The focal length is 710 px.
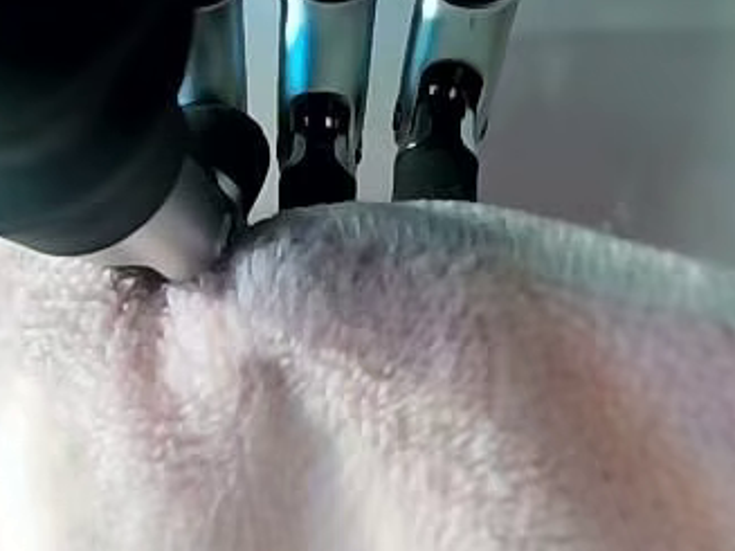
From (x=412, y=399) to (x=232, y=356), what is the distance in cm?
2.8

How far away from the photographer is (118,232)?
83 mm

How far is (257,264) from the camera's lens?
0.105 metres

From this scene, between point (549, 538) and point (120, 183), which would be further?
point (549, 538)

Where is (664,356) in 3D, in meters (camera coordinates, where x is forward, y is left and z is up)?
(0.121, -0.047, -0.013)

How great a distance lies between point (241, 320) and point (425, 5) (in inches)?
2.43

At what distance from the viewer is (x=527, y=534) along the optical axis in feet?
0.367

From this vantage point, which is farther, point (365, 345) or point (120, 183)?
point (365, 345)

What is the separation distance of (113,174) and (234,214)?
34 mm

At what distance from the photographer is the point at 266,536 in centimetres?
11.0

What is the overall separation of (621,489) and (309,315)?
0.055 metres

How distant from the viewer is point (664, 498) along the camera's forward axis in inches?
4.63

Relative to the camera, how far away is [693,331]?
123mm

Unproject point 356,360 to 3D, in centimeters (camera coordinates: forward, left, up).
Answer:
(10.9, 0.2, -1.3)

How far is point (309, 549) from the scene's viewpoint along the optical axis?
0.111 meters

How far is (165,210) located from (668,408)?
0.280ft

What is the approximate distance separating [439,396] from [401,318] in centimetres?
1.3

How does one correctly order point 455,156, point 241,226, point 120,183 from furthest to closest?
point 455,156, point 241,226, point 120,183

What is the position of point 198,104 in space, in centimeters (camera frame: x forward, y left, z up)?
(11.3, 2.8, 2.8)

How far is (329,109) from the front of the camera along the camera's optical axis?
0.124 meters

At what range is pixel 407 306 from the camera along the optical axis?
111mm

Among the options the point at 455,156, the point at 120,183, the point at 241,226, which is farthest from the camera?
the point at 455,156
